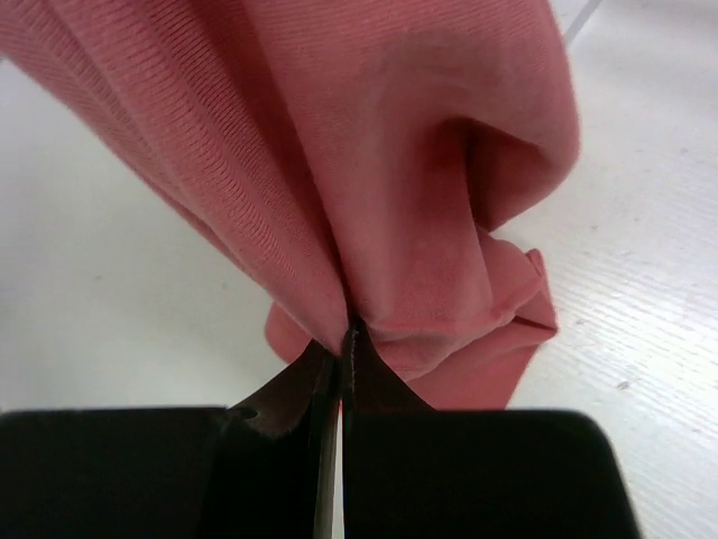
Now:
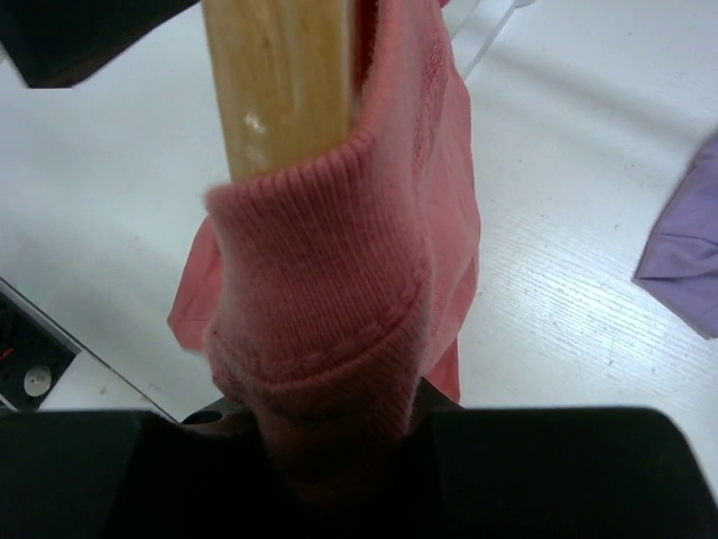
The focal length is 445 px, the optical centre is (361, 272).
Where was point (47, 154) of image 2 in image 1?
[19, 168]
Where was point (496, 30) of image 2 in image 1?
out of view
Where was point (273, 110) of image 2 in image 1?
moved
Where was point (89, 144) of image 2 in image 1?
[64, 154]
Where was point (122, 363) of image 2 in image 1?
hidden
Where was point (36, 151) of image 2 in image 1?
[8, 165]
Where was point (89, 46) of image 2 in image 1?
moved
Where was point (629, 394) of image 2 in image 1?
out of view
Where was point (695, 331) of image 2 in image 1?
out of view
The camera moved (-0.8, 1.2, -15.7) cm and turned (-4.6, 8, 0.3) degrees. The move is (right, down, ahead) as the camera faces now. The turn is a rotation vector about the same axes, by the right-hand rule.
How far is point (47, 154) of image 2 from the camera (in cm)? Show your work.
In image 1: (19, 168)
Lens distortion: small
Corrected for the turn = (19, 168) rotated by (4.6, -8, -0.3) degrees = (-104, 115)
Shift in x = -104 - 47 = -151 px
Pixels from centre = -104 - 361 = -465 px
Depth = (focal length * move right - pixels from centre * move ahead) / shift = (445 * (-0.8) - (-465) * (-15.7)) / (-151) = (-356 - 7300.5) / (-151) = -7656.5 / (-151) = 50.7 cm
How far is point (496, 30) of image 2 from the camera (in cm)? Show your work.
In image 1: out of view, so can't triangulate
Depth: about 43.3 cm
